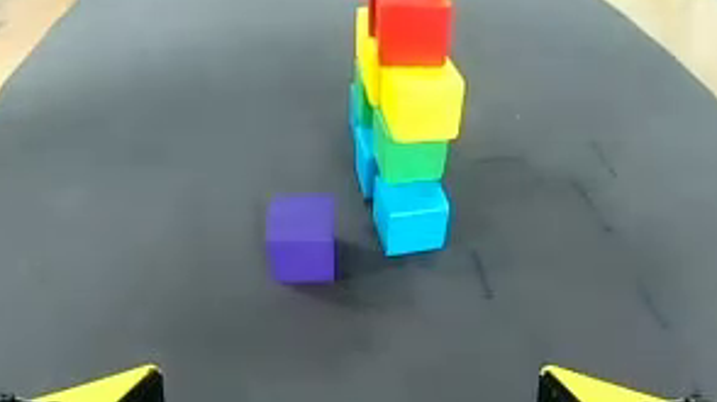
[request] Panning a tight window horizontally from the red cube at (410, 10) toward the purple cube at (301, 222): is that a pan to the left or right?
[reply] left
[request] Tap the yellow cube at (420, 96) on its left side, camera view. Does the yellow cube at (420, 96) end up closer or farther, relative to the purple cube at (301, 222)?
[reply] farther
